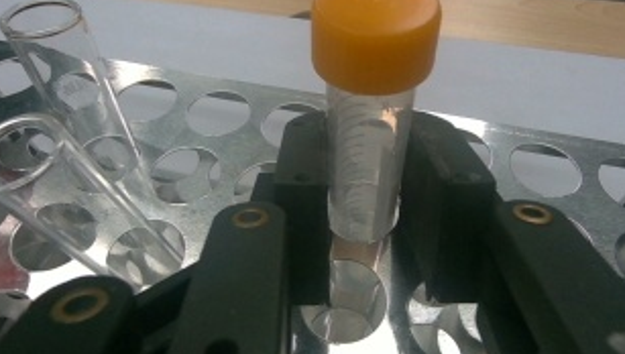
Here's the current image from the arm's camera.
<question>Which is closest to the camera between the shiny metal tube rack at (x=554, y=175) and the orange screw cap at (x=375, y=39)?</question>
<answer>The orange screw cap.</answer>
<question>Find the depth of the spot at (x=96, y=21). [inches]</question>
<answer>Approx. 11.1 in.</answer>
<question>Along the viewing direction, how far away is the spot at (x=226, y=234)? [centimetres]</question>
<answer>Approx. 7.0 cm.</answer>
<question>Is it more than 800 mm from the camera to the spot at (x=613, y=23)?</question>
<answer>No.</answer>
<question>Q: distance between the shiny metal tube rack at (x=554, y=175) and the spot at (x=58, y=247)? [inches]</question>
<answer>Approx. 7.9 in.</answer>
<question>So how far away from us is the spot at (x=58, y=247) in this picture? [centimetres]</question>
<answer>Approx. 10.5 cm.</answer>
